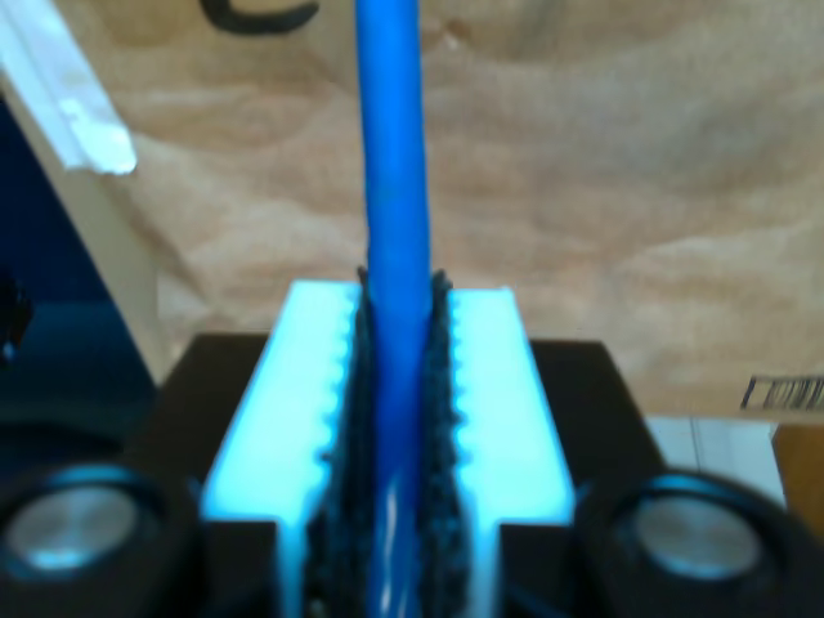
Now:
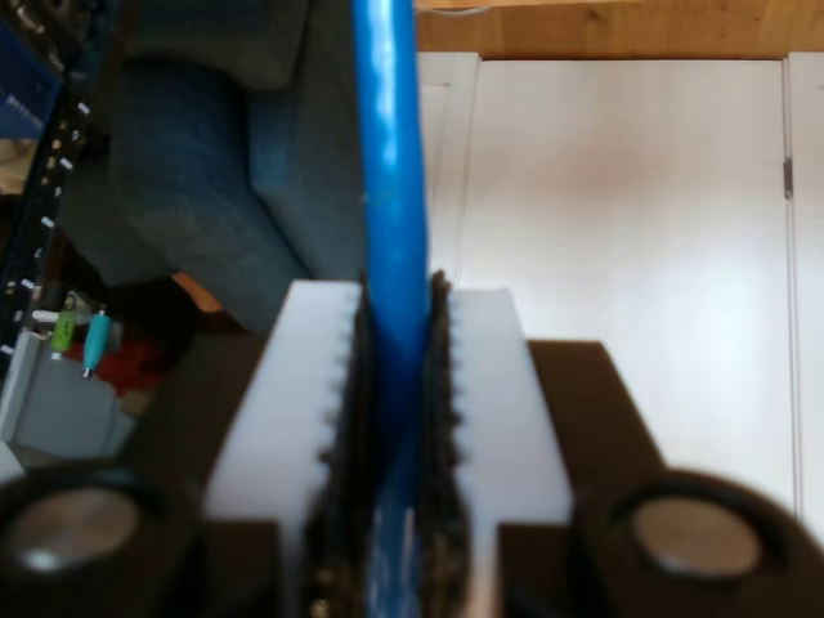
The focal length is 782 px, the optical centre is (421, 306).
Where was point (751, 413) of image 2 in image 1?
out of view
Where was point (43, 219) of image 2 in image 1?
out of view
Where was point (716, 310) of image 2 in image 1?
out of view
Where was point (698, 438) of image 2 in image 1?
out of view
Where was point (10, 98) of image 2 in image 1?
out of view
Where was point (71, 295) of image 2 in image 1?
out of view
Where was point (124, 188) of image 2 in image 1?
out of view
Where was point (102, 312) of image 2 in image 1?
out of view
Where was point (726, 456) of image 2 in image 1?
out of view
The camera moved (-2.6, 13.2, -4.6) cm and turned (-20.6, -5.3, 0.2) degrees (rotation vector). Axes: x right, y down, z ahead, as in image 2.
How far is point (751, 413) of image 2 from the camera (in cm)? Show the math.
Match in image 1: out of view, so can't triangulate
Estimated depth ~ 161.0 cm
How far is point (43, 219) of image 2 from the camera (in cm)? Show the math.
Match in image 1: out of view, so can't triangulate
Estimated depth ~ 54.2 cm
